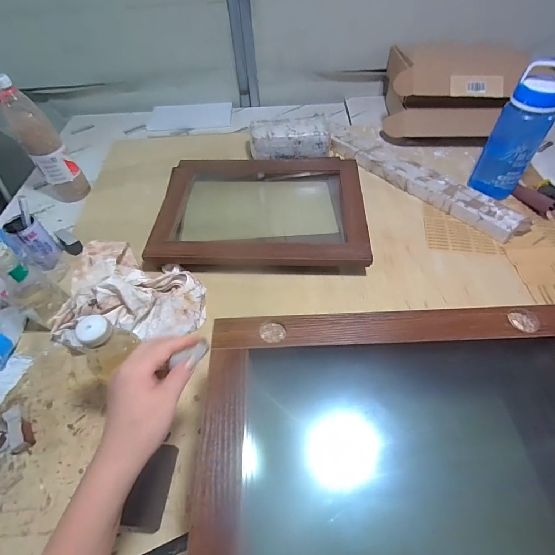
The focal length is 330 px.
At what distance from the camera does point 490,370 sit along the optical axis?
1.444ft

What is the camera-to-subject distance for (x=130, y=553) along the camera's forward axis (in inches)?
16.86

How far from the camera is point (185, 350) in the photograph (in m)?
0.359

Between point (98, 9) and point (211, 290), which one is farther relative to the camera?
point (98, 9)

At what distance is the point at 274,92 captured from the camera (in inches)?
47.24

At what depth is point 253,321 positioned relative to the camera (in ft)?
1.410

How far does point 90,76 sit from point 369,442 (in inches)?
58.52

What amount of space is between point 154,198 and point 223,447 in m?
0.712

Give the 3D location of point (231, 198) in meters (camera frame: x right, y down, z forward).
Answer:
(-0.122, -0.208, 0.857)

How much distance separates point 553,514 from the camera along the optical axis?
38.3 centimetres

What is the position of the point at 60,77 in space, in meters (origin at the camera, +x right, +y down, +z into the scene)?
(-0.794, -0.735, 1.199)

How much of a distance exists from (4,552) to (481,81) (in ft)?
4.428

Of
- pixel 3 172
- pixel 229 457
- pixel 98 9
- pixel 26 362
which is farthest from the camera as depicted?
pixel 3 172

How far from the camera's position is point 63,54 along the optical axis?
3.842 ft

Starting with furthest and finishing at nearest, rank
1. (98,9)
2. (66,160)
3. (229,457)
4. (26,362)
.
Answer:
1. (98,9)
2. (66,160)
3. (26,362)
4. (229,457)

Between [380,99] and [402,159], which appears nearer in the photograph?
[402,159]

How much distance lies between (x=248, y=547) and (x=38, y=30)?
1.600m

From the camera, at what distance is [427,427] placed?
1.611 ft

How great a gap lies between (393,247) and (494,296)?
22.0cm

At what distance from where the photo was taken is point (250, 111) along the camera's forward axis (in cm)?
121.6

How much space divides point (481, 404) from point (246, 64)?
1183 mm

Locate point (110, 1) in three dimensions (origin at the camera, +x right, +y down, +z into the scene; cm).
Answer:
(-56.4, -93.2, 110.4)

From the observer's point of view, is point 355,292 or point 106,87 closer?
point 355,292
